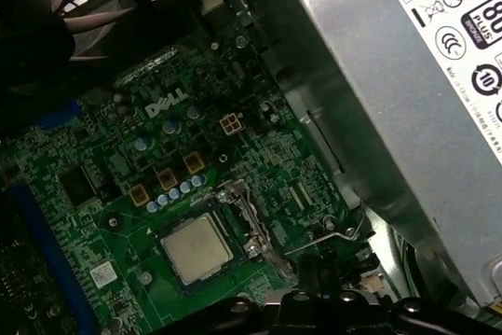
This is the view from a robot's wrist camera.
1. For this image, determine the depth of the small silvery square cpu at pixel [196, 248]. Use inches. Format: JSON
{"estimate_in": 8.3}
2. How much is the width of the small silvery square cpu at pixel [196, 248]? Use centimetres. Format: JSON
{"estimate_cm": 3.3}
